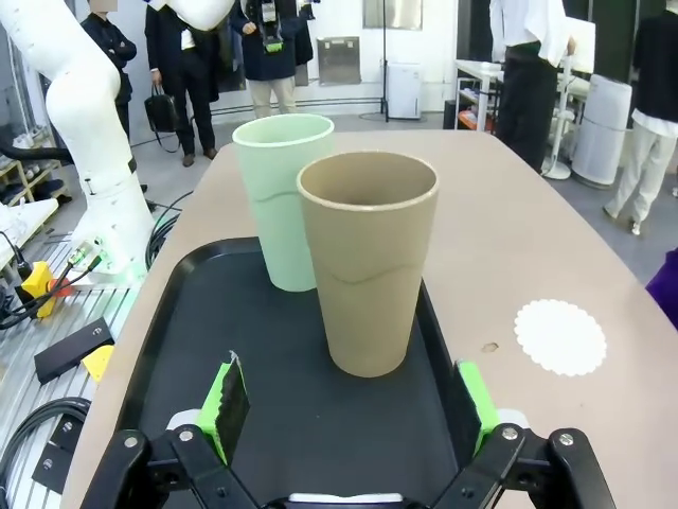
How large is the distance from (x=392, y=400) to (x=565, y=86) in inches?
108.03

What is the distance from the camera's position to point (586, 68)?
219.8cm

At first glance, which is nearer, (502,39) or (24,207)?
(24,207)

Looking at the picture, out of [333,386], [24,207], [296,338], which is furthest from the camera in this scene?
[24,207]

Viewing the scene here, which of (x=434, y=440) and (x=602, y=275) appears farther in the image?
(x=602, y=275)

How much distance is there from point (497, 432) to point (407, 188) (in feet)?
0.620

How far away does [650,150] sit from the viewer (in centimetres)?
174.6

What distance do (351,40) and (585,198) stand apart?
8.437ft

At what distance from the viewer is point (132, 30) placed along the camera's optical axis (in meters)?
2.831

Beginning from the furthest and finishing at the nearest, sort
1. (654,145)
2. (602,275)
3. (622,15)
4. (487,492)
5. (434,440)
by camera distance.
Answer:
(622,15) > (654,145) > (602,275) > (434,440) > (487,492)

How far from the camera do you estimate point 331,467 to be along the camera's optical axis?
0.765 ft

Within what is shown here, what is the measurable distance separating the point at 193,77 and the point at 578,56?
2898 mm

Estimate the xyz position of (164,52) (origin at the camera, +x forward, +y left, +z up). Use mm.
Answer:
(2360, 1350, 1593)

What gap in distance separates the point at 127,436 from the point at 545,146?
7.543 feet

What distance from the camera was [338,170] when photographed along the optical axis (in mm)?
254

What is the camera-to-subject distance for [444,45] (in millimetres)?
3376

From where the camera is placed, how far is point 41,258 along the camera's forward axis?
70.9cm

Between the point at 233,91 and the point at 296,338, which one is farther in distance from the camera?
the point at 233,91

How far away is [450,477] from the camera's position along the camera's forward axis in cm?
22.0

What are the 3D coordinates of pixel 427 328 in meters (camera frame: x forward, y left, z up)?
(0.324, -0.072, -0.055)

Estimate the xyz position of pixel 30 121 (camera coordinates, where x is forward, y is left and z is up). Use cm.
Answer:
(242.8, 281.2, 128.0)

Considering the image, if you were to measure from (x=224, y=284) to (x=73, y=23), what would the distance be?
51.1cm

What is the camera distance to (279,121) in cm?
33.9
